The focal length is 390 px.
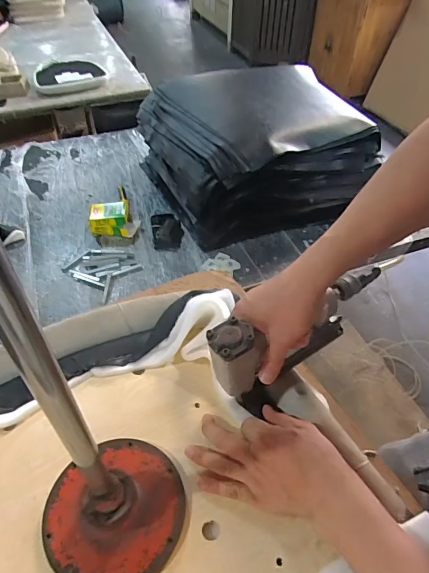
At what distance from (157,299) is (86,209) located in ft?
2.854

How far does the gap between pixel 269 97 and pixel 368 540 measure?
1.205 m

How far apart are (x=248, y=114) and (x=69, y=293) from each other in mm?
731

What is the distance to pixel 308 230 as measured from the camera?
1.300 meters

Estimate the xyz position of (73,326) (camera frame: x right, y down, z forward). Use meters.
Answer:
(-0.203, 0.058, 0.569)

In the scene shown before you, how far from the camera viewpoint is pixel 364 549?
33.5 centimetres

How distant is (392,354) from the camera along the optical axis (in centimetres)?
180.9

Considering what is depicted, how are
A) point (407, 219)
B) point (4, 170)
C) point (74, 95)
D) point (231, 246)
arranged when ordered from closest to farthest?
point (407, 219), point (231, 246), point (4, 170), point (74, 95)

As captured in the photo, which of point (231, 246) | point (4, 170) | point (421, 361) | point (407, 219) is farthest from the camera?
point (421, 361)

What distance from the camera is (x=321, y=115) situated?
1.200 meters

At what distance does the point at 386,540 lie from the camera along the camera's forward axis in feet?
1.113

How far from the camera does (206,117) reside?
117.3 centimetres

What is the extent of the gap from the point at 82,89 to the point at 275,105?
60.23 inches

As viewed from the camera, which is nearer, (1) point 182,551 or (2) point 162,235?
(1) point 182,551

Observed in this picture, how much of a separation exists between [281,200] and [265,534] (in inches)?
35.52

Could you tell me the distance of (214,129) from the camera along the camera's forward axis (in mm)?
1125

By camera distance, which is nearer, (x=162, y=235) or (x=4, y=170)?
(x=162, y=235)

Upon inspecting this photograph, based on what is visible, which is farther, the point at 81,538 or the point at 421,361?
the point at 421,361

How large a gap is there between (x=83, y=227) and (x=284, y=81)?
827mm

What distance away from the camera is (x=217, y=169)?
106.1 centimetres

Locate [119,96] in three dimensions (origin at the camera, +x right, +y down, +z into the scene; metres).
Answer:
(-0.575, -1.144, 2.374)

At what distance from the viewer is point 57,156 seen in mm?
1571

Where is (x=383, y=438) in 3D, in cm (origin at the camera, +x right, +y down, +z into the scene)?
(55.2, 49.6, 128.4)
